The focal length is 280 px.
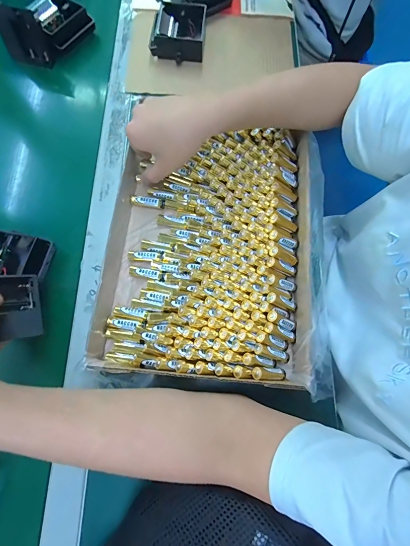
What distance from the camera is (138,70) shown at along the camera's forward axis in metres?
0.49

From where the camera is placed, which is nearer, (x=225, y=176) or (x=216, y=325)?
(x=216, y=325)

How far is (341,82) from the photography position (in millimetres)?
354

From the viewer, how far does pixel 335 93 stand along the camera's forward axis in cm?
36.4

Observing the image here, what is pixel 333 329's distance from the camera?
39.4 centimetres

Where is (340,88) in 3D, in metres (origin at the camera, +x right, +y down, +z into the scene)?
(0.180, -0.245, 0.359)

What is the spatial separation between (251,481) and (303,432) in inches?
2.67

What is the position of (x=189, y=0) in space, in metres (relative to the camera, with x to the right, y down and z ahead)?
(-0.029, -0.499, 0.493)

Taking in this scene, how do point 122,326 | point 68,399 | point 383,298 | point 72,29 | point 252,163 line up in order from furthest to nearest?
point 72,29
point 252,163
point 122,326
point 383,298
point 68,399

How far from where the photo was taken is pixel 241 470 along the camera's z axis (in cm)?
27.7

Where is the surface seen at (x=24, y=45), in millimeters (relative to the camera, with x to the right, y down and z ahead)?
(-315, -398, 484)

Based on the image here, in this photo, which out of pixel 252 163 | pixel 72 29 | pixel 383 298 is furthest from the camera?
pixel 72 29

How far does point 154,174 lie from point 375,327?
33.6cm

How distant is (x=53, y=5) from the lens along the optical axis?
0.50 meters

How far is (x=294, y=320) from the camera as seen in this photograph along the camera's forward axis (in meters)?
0.38

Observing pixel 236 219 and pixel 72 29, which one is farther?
pixel 72 29

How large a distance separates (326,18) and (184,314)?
0.79 meters

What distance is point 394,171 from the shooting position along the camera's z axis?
0.30m

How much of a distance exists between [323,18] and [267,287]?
71.8 centimetres

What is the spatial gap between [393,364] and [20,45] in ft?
2.40

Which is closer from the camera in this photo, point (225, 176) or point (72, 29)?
point (225, 176)

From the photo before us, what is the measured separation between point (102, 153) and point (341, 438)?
0.48m

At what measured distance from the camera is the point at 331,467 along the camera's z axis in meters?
0.23
